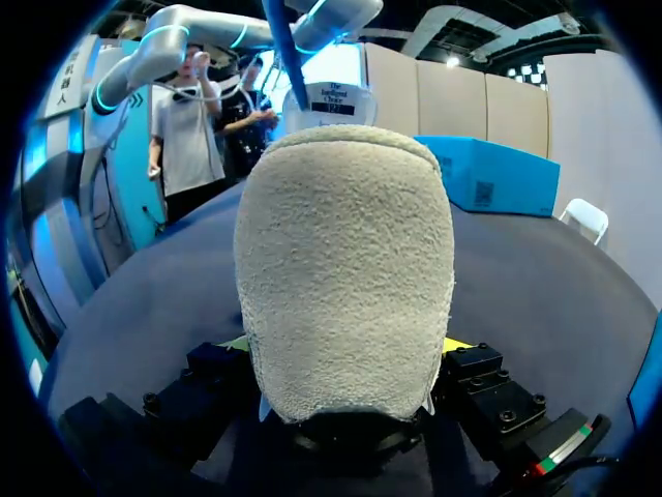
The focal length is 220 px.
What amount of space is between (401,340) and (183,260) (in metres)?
0.311

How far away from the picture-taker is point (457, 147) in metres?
0.356

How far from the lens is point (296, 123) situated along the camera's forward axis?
0.502ft

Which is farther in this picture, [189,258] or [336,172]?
[189,258]

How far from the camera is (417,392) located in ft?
0.187

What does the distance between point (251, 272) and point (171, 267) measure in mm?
276

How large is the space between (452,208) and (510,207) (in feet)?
0.466

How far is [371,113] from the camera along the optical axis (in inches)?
5.39

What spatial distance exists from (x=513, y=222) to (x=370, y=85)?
5.988ft

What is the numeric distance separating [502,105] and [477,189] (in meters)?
2.394

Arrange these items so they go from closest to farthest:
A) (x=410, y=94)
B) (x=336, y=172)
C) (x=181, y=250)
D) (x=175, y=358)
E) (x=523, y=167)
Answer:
1. (x=336, y=172)
2. (x=175, y=358)
3. (x=181, y=250)
4. (x=523, y=167)
5. (x=410, y=94)

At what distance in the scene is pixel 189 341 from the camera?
132 mm

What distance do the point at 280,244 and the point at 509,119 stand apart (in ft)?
9.045

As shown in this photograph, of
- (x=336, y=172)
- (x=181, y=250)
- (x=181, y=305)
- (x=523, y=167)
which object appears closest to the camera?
(x=336, y=172)

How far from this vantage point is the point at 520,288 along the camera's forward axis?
16.9 cm

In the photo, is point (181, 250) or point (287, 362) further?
point (181, 250)

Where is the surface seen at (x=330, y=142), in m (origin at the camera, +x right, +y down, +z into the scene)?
(-0.004, -0.030, 0.054)

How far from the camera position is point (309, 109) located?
148mm

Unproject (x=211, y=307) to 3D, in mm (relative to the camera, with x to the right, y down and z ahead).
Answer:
(-124, 48, 169)

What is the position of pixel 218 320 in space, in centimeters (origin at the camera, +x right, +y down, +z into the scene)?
(-10.7, 5.5, 15.5)

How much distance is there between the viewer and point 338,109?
146 mm

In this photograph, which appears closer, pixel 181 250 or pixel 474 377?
pixel 474 377

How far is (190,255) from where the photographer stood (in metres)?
0.259
